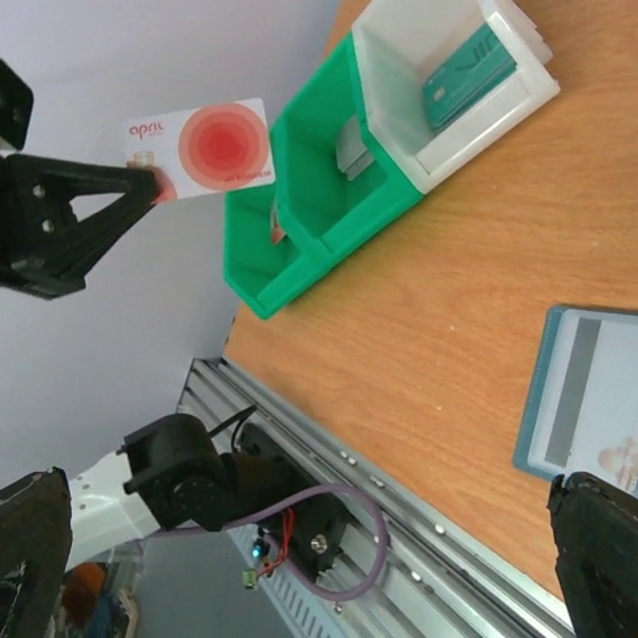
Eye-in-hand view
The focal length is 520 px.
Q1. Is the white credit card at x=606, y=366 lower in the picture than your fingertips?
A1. no

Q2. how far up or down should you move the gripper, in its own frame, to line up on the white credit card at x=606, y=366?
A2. down: 7.6 cm

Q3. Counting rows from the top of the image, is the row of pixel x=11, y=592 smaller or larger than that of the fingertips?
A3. larger

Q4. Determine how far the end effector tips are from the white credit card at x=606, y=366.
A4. about 24.8 cm

